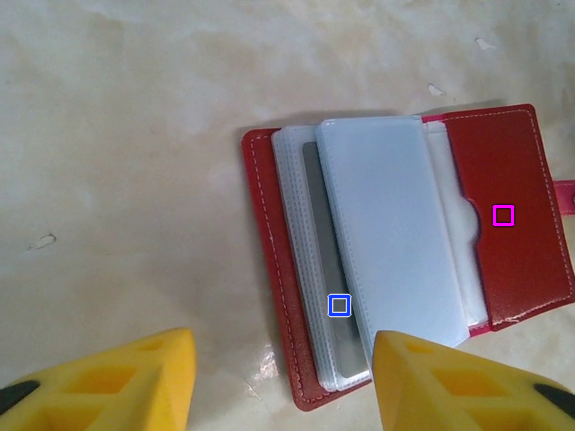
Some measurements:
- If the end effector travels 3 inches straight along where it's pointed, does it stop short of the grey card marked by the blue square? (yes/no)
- No
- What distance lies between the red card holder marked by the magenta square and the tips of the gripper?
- Around 5.3 inches
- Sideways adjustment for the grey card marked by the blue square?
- Right by 0.8 inches
